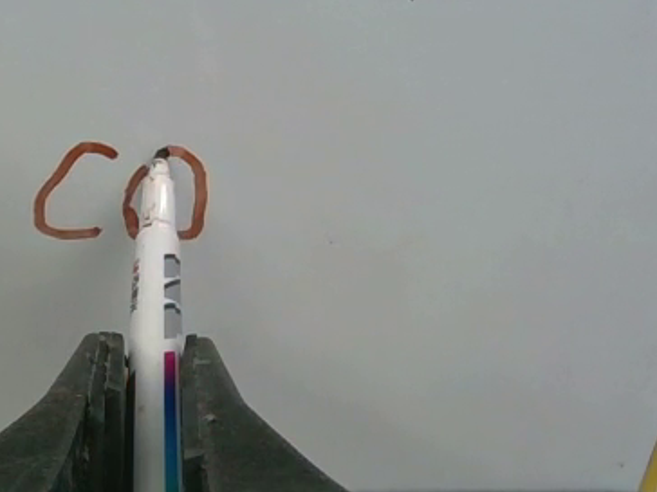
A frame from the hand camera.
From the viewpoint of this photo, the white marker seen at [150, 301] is 14cm away.
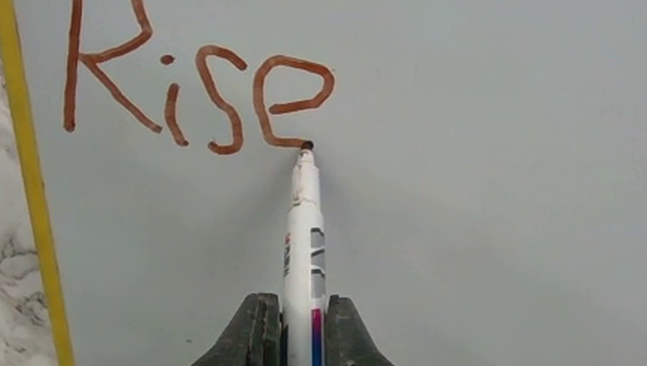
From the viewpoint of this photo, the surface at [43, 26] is 19cm away.
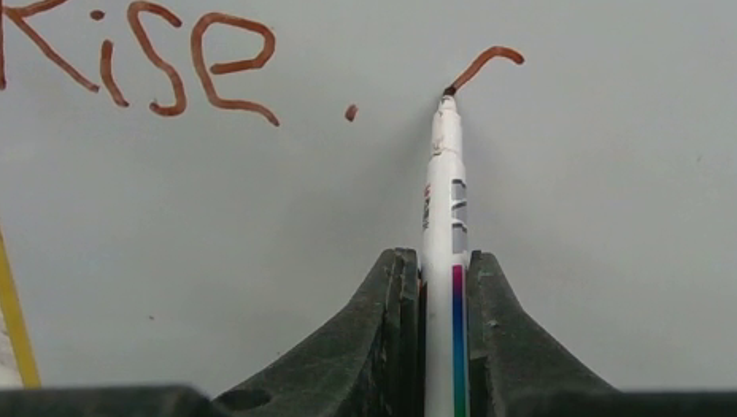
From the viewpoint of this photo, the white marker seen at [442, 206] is 15cm away.
